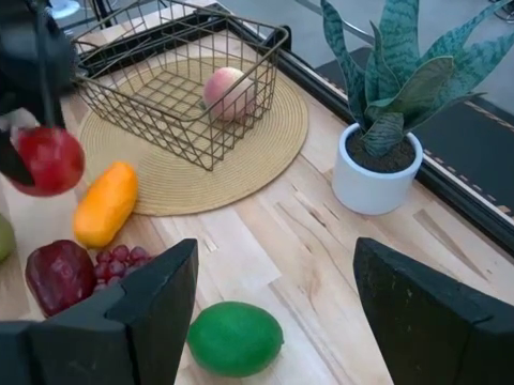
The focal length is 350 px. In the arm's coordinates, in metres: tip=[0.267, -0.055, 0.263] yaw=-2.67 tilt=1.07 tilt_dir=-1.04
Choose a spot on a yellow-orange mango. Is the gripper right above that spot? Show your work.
Yellow-orange mango: pixel (105, 203)
Spot straight below the gripper: below the image
Gap right in the image ~ -0.202 m
Gap up in the image ~ 0.205 m
Image right, in the arm's axes = (cos(yaw), sin(yaw)) = (cos(-2.67), sin(-2.67)) = (-0.891, -0.454)
Image up, in the arm's axes = (-sin(yaw), cos(yaw)) = (0.454, -0.891)
Move = gap right * image right + gap up * image up = -0.202 * (-0.891, -0.454) + 0.205 * (0.454, -0.891) = (0.273, -0.091) m
Goal = tip + move = (0.267, -0.055) + (0.273, -0.091) = (0.540, -0.146) m
Length of the move = sqrt(0.273**2 + (-0.091)**2) = 0.288 m
Lined up (within 0.02 m)? 0.288 >= 0.02, so no
